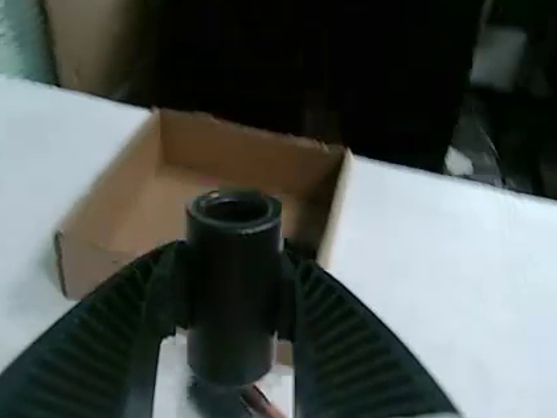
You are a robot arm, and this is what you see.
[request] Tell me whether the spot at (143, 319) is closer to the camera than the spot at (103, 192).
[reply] Yep.
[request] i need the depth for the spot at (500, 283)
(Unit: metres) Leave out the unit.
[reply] 0.423
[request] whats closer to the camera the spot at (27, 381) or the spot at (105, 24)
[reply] spot at (27, 381)
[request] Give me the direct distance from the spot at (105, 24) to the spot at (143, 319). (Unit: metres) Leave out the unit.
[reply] 1.362
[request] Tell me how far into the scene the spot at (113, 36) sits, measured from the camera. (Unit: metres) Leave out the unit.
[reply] 1.385
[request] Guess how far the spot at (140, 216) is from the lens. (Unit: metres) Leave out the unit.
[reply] 0.435
